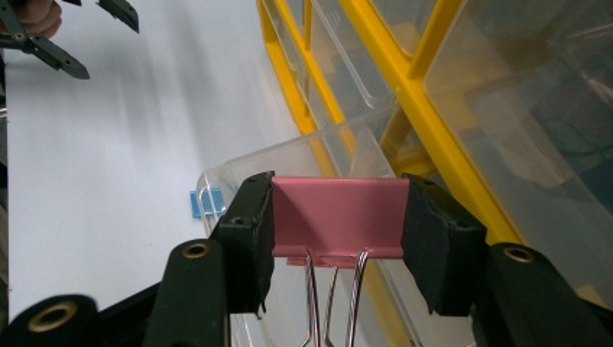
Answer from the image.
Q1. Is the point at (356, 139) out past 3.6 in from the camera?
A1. Yes.

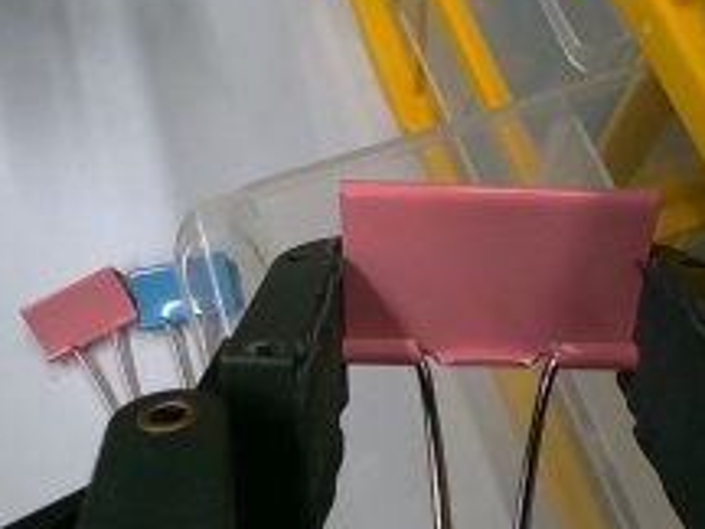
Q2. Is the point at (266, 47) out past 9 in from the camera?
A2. Yes.

